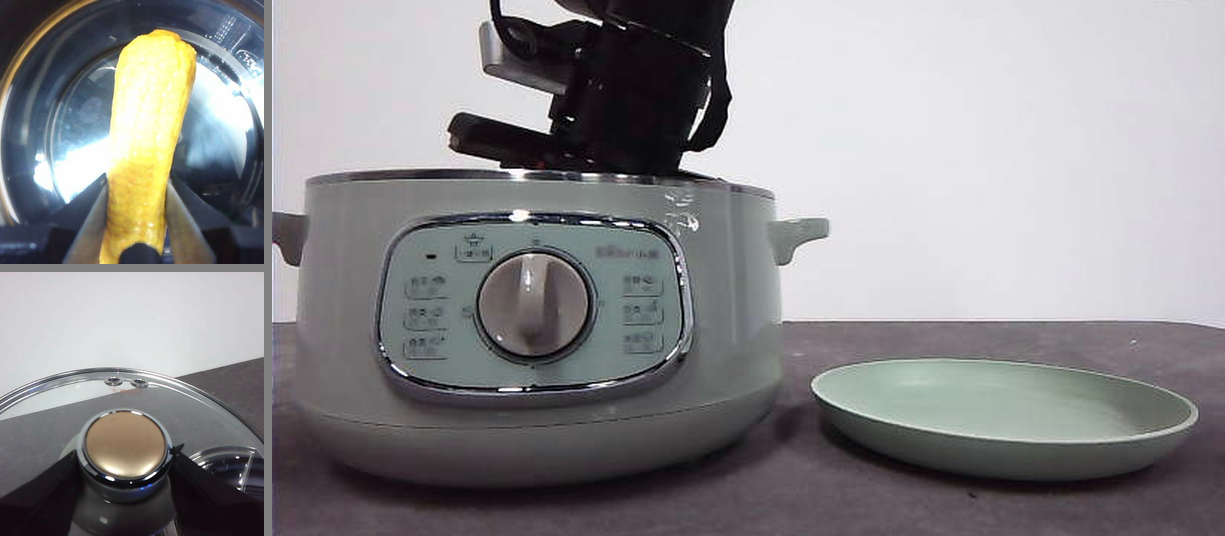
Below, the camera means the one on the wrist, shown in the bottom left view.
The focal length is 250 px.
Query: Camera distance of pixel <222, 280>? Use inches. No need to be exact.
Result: About 29 in.
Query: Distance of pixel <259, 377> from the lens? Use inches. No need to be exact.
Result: About 33 in.
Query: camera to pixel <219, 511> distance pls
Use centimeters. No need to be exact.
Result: About 7 cm.
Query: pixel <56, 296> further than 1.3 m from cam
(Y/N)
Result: N.
